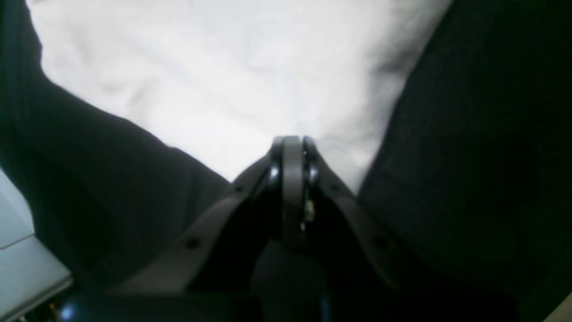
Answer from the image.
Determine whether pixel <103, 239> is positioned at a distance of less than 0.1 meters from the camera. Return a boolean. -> False
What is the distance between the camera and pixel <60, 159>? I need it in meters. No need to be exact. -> Its depth is about 0.27 meters.
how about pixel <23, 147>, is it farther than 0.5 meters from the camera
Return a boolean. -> False
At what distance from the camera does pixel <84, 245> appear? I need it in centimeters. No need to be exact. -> Roughly 31 centimeters from the viewpoint.
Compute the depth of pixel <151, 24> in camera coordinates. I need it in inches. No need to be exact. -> 6 inches.
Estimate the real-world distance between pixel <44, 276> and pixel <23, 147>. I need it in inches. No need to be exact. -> About 8 inches.
